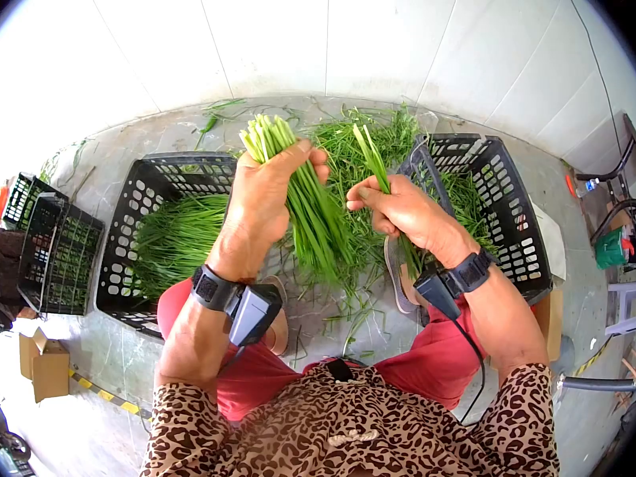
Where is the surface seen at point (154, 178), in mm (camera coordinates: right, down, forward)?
(-503, -190, 617)

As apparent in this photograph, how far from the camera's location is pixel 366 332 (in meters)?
0.660

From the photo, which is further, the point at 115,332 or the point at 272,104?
the point at 272,104

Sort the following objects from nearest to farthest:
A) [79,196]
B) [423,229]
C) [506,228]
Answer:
[423,229]
[506,228]
[79,196]

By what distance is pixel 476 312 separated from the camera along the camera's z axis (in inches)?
9.35

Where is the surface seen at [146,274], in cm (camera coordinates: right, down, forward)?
(-51.2, 10.6, 59.6)

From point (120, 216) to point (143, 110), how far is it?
753mm

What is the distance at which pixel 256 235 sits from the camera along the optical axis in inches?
8.58

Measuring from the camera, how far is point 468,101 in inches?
32.42

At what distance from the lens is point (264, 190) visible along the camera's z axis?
20.2cm

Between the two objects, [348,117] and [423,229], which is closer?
[423,229]

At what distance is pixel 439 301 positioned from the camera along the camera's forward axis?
10.20 inches

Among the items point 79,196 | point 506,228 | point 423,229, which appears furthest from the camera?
point 79,196

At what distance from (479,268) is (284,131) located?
0.249m

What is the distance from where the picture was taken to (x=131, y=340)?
0.615 meters

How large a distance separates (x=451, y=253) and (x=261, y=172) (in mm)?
213

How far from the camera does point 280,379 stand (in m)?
0.360

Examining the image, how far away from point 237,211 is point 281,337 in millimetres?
449

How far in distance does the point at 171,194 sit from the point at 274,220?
2.147ft

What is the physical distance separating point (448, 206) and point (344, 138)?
457 millimetres

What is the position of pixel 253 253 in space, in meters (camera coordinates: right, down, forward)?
(-0.061, 0.014, 0.226)

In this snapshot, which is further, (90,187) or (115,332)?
(90,187)

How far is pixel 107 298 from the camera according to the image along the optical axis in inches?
18.13
